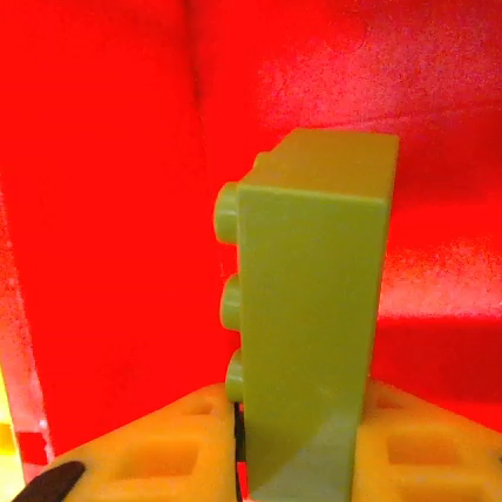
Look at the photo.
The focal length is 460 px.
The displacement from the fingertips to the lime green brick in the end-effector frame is 0.3 cm right, 3.2 cm up and 1.4 cm back.
